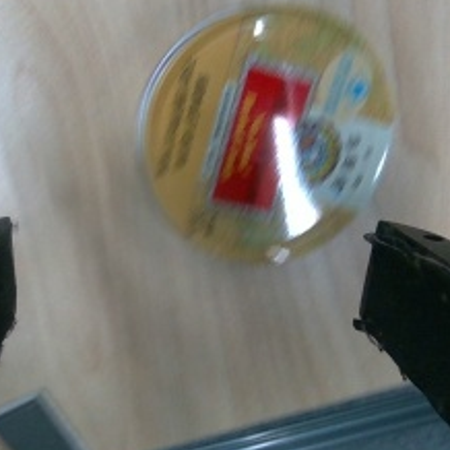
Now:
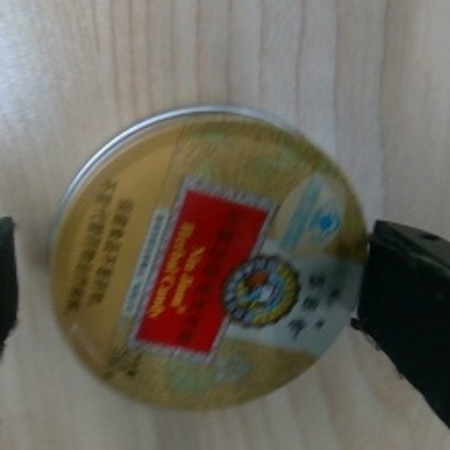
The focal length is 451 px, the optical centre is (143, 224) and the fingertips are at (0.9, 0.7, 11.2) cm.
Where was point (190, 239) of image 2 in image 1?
[252, 108]
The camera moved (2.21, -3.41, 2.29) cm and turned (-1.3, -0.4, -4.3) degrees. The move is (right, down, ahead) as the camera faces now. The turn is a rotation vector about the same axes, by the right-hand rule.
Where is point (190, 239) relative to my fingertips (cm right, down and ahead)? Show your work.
In image 1: (252, 108)
Lens distortion: small
Corrected for the turn = (252, 108) rotated by (1.3, 0.4, 4.3) degrees = (265, 106)
Parallax in y = 106 - 239 = -133 px
Pixels from centre = 106 - 224 = -118 px
Depth = (focal length · move down - pixels from centre · move ahead) / parallax = (451 · (-3.41) - (-118) · 2.29) / (-133) = (-1537.91 - (-270.22)) / (-133) = -1267.69 / (-133) = 9.5 cm
Right of the camera = (x - centre x) · depth / focal length = (190 - 143) · 9.5 / 451 = 1.0 cm
Down from the camera = (y - centre y) · depth / focal length = (239 - 224) · 9.5 / 451 = 0.3 cm
Offset = (right, down, depth) - fingertips = (1.0, 0.3, 9.5) - (0.9, 0.7, 11.2) = (0.1, -0.4, -1.7) cm
If I closed now, would that point be between the fingertips? yes
